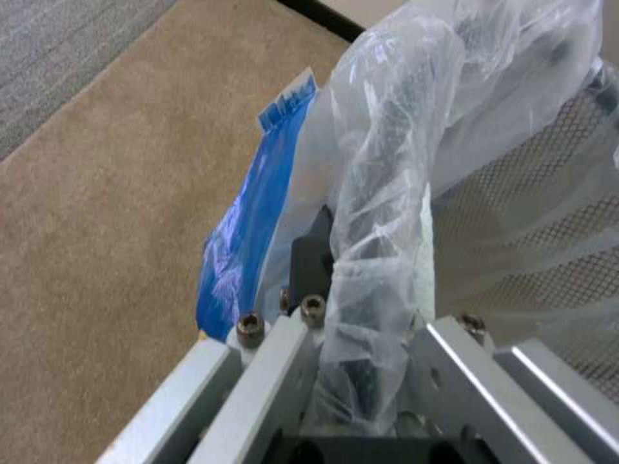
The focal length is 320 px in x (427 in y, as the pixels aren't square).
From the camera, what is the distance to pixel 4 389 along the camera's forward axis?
0.360m

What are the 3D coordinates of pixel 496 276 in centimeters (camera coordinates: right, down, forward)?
(12.3, 2.1, 20.9)

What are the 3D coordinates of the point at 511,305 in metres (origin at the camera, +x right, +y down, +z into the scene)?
(0.134, 0.036, 0.208)

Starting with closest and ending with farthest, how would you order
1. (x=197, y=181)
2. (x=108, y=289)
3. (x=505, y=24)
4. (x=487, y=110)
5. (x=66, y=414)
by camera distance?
(x=505, y=24), (x=487, y=110), (x=66, y=414), (x=108, y=289), (x=197, y=181)

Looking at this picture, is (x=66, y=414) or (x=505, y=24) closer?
(x=505, y=24)

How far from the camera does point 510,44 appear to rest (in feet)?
0.371

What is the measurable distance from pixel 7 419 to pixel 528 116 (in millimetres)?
526

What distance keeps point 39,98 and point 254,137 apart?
38.2 cm

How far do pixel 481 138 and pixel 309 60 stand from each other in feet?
2.528

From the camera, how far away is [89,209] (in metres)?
0.486

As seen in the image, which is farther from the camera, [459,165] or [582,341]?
[582,341]

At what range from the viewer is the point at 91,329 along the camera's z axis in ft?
1.353

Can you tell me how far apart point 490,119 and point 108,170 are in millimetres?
575

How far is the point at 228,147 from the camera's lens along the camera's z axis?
0.625 metres

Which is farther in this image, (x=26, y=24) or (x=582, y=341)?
(x=26, y=24)

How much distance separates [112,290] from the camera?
0.441m

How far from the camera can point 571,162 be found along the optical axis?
6.56 inches

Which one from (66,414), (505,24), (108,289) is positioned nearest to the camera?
(505,24)

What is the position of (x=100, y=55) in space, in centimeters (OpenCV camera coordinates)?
(-43.7, -27.7, 63.9)

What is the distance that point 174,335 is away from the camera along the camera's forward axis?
440mm

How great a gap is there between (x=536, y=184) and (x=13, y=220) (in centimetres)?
62.1

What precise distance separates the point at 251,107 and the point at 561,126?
0.618 meters

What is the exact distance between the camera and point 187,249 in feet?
1.651
